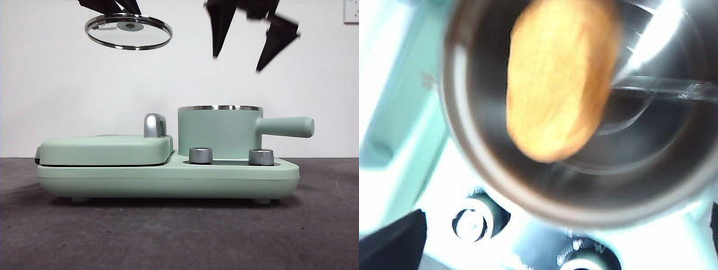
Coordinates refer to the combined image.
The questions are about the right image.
(1) I'm teleoperating. How do I nudge the gripper in its own frame to get to the orange-brown potato seen at (x=562, y=71)?
Solution: 0 cm to the left, 3 cm up, 9 cm forward
